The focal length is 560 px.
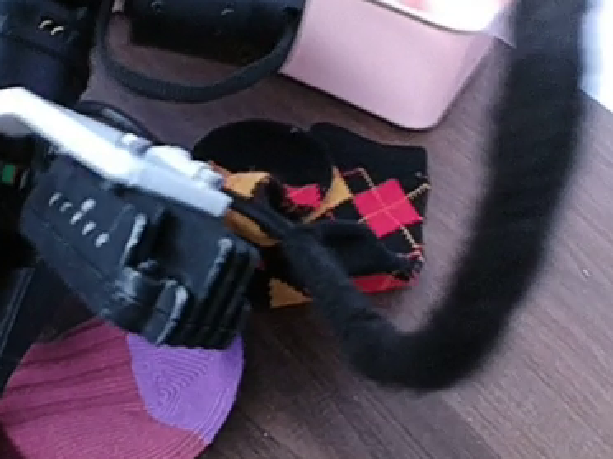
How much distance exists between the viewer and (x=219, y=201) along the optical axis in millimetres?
116

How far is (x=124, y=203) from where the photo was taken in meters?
0.100

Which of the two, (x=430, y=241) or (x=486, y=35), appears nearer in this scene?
(x=430, y=241)

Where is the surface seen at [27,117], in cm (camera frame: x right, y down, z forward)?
(-6.4, -2.7, 11.6)

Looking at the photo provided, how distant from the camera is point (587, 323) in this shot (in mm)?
270

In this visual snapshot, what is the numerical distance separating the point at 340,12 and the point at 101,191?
257 millimetres

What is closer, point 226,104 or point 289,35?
point 289,35

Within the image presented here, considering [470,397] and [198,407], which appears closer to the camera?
[198,407]

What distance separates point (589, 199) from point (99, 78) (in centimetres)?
33.8

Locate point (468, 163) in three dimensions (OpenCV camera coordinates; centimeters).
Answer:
(10.4, -4.2, 34.6)

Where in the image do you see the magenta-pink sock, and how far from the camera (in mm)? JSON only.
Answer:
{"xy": [94, 426], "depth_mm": 177}

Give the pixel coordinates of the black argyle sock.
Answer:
(366, 213)

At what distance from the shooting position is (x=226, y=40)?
187 millimetres

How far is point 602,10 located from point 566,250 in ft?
0.934

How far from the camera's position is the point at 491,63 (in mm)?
468

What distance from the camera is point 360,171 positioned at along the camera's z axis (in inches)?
12.28

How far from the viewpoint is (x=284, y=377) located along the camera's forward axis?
216 mm

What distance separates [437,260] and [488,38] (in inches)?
7.72

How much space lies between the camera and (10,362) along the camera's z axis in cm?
15.4
